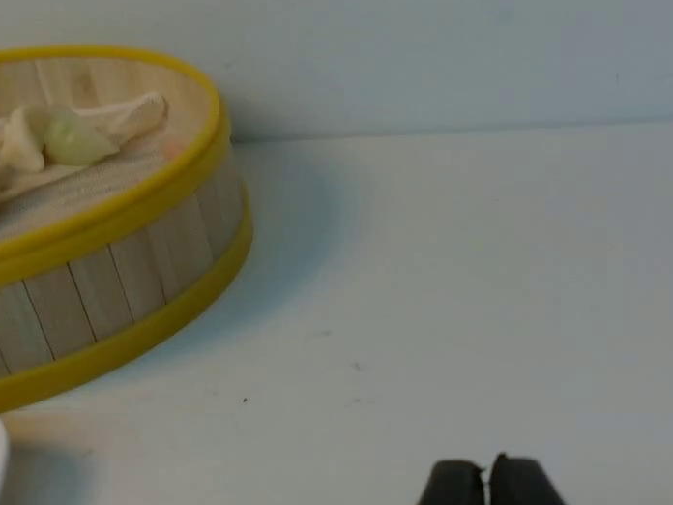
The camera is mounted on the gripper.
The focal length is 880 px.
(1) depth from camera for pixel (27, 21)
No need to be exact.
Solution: 577 millimeters.
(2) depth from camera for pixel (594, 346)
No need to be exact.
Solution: 365 millimeters.
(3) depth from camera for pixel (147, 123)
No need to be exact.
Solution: 531 millimeters.
